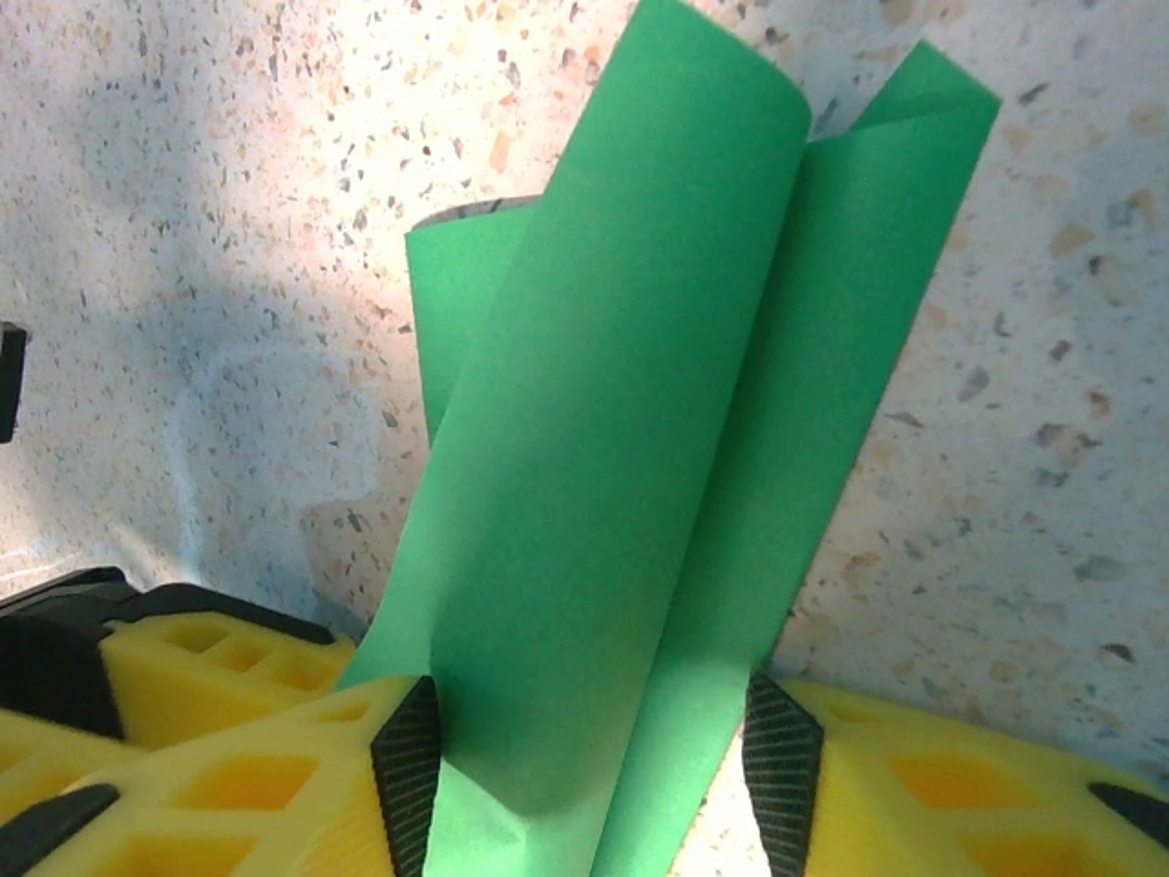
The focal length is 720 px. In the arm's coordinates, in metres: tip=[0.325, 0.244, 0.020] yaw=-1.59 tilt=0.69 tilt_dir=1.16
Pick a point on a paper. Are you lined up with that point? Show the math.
Paper: at (603, 510)
Spot straight below the gripper: (597, 711)
Error right in the picture ≈ 0.004 m
Error up in the picture ≈ 0.029 m
Picture right, in the arm's axes = (cos(yaw), sin(yaw)) = (cos(-1.59), sin(-1.59)) = (-0.019, -1.000)
Picture up, in the arm's axes = (-sin(yaw), cos(yaw)) = (1.000, -0.019)
Move = error right × picture right + error up × picture up = 0.004 × (-0.019, -1.000) + 0.029 × (1.000, -0.019) = (0.029, -0.005) m
New position = tip + move = (0.325, 0.244) + (0.029, -0.005) = (0.354, 0.239) m
Length of the move = √(0.029² + (-0.005)²) = 0.029 m
Lined up (within 0.02 m)? 0.029 ≥ 0.02, so no
